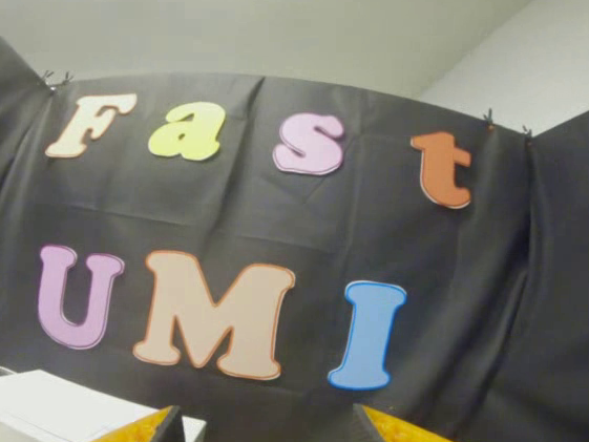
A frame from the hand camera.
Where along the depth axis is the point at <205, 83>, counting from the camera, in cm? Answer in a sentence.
From where the picture was taken, the point at <205, 83> is about 102.7 centimetres away.
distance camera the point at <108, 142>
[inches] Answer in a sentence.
The distance from the camera to the point at <108, 142> is 36.4 inches.
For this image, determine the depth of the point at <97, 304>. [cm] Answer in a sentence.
Relative to the camera, the point at <97, 304> sits at a depth of 75.0 centimetres.
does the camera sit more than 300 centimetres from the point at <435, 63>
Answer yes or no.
No
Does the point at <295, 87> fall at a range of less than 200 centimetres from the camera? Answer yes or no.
Yes
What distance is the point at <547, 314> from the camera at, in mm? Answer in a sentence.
The depth of the point at <547, 314> is 637 millimetres.
